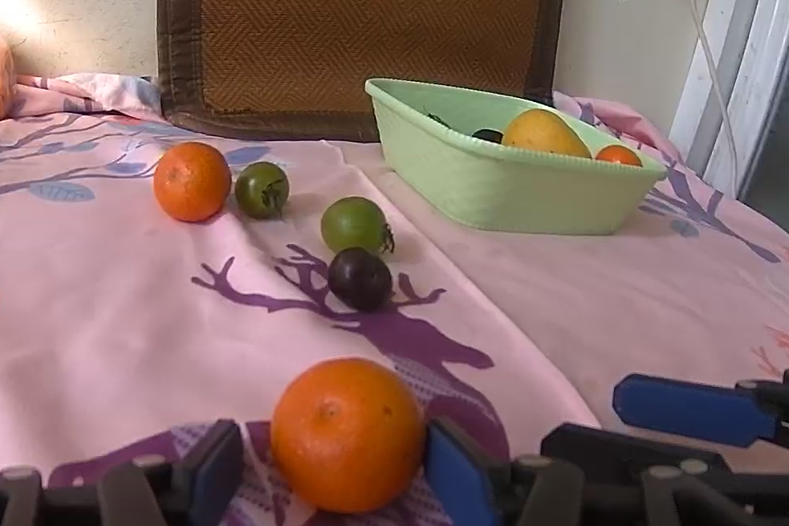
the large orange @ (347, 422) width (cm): 3.8
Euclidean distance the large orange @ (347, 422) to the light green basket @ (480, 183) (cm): 20.8
